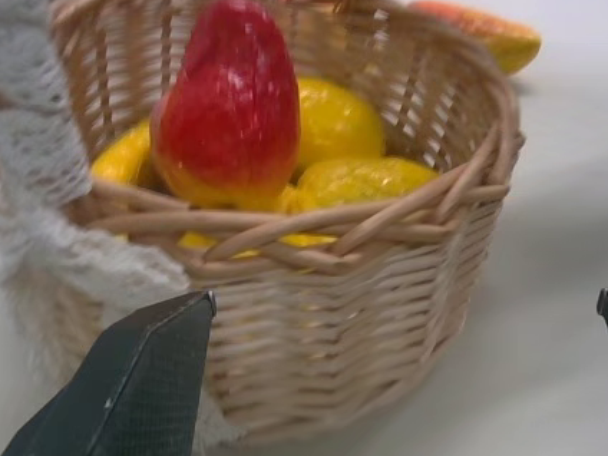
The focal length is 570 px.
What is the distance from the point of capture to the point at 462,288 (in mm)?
190

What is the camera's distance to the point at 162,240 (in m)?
0.14

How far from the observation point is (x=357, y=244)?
0.474 feet

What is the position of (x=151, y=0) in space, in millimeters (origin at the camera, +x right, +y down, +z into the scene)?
(-66, -98, 256)

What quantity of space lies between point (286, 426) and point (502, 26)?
35.1cm

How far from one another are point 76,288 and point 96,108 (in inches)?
5.17

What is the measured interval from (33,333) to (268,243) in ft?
0.29

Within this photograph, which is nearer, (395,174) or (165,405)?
(165,405)

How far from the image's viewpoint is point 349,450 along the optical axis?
0.674 feet

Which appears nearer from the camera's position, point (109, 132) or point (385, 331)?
point (385, 331)

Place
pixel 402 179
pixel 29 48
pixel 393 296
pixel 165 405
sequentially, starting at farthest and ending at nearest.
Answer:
pixel 402 179, pixel 393 296, pixel 29 48, pixel 165 405

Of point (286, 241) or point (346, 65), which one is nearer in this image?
point (286, 241)

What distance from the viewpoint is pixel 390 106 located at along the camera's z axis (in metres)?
0.29

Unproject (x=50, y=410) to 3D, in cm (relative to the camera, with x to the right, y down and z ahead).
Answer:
(-2.8, 2.1, 6.4)

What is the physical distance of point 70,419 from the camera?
62 millimetres

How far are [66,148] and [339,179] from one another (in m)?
0.13

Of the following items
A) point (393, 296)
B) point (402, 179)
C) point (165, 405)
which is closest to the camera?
point (165, 405)

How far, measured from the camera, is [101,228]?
0.461 feet

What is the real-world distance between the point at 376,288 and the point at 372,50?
0.17 meters

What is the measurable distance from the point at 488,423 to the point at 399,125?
0.15 m

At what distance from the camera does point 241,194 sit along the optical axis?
0.21 metres

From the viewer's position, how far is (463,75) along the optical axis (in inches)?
10.02

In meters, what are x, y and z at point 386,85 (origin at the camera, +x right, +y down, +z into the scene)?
(0.042, -0.072, 0.292)
